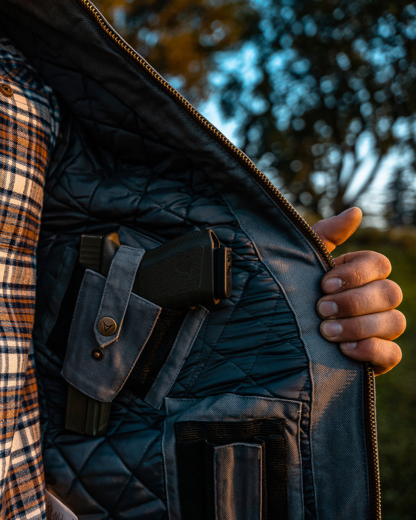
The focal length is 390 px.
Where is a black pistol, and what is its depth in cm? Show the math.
Location: (158, 285)
Edges: (65, 426), (205, 229)
Apparent size = √((205 - 65)² + (426 - 229)²) = 242 px
Actual size ≈ 20.3 cm
Distance = focal length × actual size / apparent size = 390 × 20.3 / 242 = 32.7 cm
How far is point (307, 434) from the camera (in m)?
0.327
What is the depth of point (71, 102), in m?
0.362
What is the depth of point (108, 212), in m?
0.365
